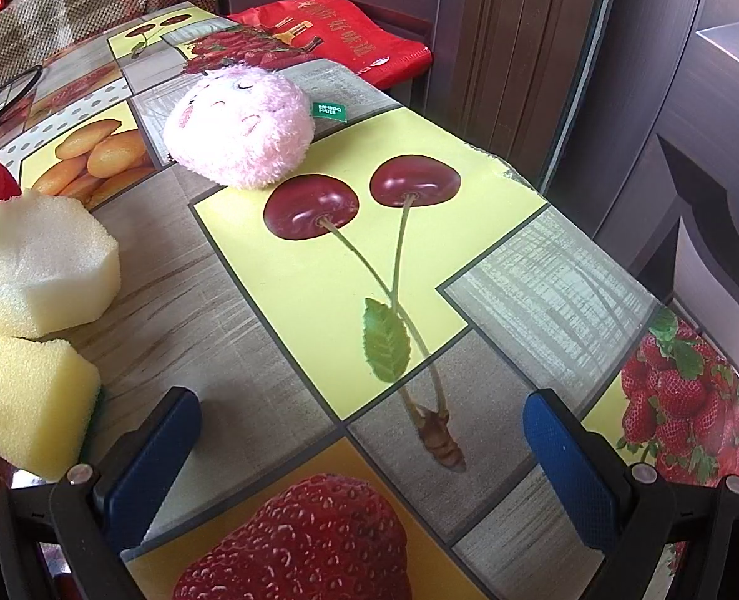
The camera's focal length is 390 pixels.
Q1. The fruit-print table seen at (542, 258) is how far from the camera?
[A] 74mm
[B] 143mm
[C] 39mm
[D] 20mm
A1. [B]

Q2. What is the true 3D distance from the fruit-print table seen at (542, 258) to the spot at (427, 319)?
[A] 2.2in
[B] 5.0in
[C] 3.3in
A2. [A]

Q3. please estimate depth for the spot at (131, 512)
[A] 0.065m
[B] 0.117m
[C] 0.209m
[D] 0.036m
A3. [A]

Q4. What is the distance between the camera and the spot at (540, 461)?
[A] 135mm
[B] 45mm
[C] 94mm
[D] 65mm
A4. [C]

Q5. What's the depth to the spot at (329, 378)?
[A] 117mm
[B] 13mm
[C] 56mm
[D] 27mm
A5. [A]

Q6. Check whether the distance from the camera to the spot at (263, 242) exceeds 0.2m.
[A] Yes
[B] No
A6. [B]

